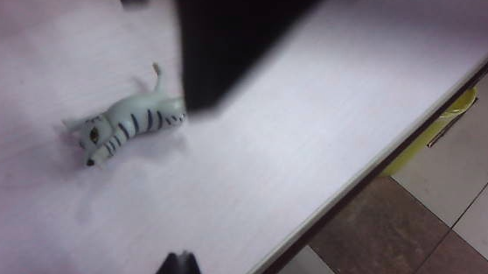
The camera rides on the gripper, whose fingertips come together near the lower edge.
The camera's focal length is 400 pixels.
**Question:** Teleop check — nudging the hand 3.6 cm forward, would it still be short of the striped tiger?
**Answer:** yes

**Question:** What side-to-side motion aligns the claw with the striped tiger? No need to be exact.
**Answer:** left 2 cm

